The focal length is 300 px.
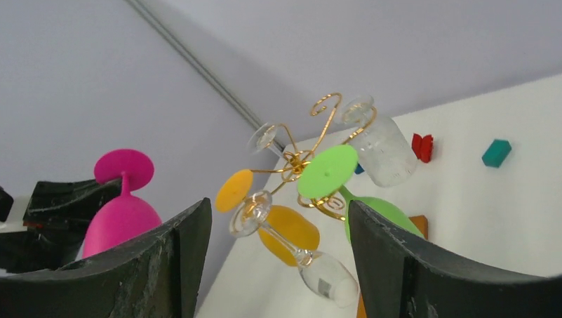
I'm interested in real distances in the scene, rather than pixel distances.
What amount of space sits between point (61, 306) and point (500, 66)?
0.843 metres

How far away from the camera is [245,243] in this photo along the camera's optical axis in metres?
0.966

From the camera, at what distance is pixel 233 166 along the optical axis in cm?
112.7

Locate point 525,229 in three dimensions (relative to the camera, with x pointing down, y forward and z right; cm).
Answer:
(11.3, 46.8, 38.9)

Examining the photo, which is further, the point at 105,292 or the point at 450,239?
the point at 450,239

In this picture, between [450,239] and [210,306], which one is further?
[210,306]

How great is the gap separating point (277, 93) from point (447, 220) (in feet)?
2.199

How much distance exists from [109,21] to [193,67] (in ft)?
0.893

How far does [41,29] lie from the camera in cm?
79.6

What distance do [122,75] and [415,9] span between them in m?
0.811

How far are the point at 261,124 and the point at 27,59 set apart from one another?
720mm

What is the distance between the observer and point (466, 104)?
725 millimetres

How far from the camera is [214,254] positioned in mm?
1021

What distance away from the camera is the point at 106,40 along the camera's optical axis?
89.4cm

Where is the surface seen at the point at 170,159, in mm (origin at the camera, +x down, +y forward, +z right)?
(2, 973, -351)

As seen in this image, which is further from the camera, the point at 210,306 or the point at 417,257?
the point at 210,306

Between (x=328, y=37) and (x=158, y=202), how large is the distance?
2.251 feet

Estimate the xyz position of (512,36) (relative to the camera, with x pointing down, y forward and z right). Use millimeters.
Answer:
(-252, 611, 477)

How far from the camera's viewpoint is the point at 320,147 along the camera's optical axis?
3.418ft

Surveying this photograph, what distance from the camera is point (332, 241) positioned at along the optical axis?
726 millimetres

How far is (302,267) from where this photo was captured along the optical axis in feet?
1.321

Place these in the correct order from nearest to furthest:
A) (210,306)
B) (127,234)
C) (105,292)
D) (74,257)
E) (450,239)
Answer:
(105,292)
(127,234)
(74,257)
(450,239)
(210,306)

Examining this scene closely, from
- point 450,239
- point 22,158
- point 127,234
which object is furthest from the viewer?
point 22,158
